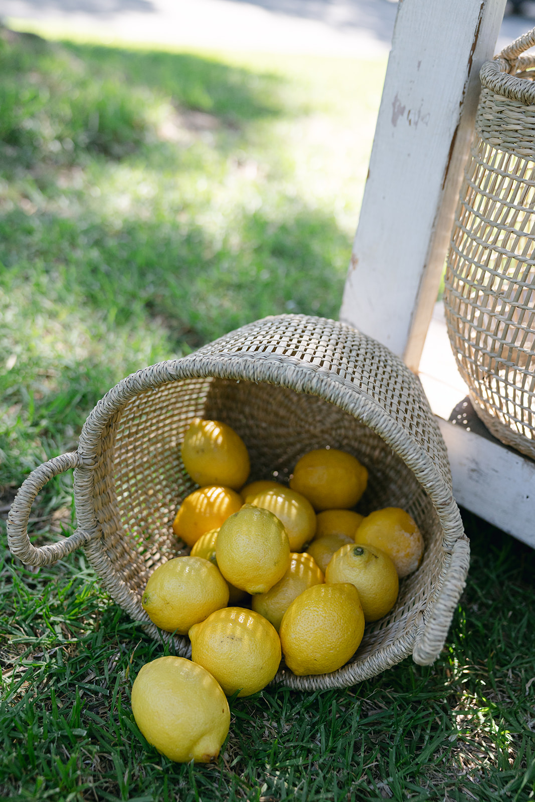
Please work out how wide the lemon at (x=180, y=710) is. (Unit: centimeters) Approx. 6.7 centimeters.
